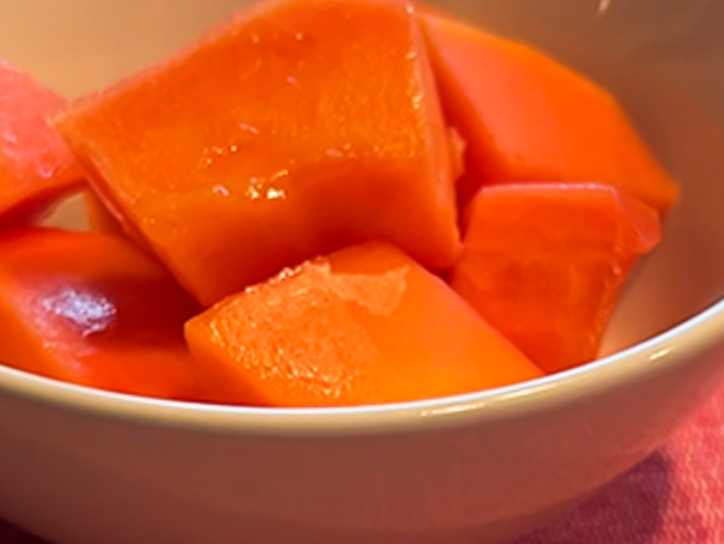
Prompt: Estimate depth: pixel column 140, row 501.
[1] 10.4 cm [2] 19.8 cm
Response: 2

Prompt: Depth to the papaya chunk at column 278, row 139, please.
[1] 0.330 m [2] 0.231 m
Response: 2

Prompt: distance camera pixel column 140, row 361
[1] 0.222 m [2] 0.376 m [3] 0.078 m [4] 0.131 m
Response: 1

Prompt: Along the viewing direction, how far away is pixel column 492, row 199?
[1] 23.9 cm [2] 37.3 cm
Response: 1

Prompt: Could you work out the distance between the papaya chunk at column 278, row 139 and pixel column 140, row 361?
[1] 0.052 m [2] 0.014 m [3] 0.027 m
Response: 3

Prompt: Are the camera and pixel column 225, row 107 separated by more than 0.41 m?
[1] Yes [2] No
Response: 2

